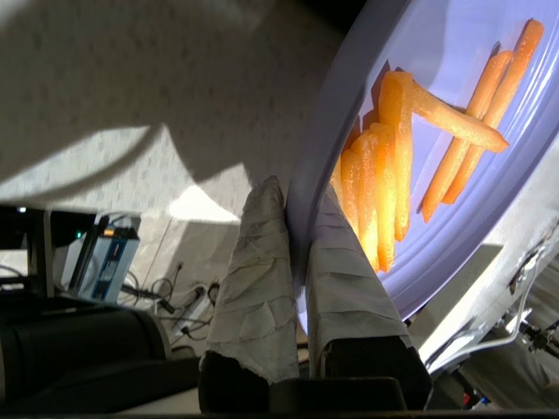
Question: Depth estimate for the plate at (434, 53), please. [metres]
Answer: The depth is 0.155 m.

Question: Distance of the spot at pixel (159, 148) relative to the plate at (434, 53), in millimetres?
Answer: approx 115 mm

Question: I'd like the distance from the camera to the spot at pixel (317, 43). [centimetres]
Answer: Maybe 16.1 cm.

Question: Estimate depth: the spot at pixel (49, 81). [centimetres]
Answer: Looks like 10.9 cm.

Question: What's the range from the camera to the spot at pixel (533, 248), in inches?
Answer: I'd estimate 28.7 in.

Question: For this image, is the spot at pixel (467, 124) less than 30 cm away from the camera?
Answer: Yep

